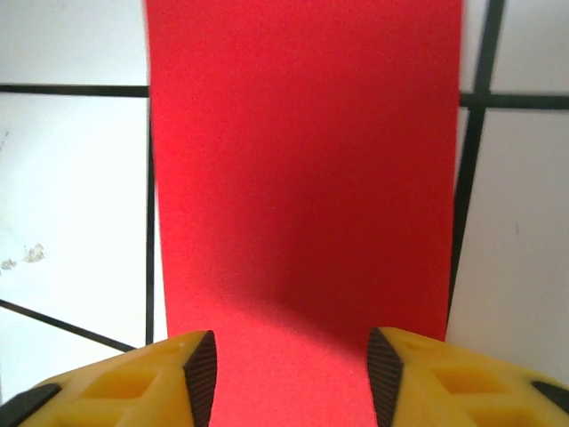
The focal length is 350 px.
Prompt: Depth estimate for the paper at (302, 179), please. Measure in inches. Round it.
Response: 4 in

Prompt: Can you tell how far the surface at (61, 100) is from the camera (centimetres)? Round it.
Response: 14 cm

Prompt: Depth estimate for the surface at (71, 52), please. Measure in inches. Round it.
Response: 5 in

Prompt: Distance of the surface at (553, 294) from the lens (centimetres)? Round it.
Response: 8 cm

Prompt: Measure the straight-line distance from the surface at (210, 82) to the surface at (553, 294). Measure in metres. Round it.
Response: 0.11 m

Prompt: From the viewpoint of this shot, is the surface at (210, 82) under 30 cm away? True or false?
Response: True

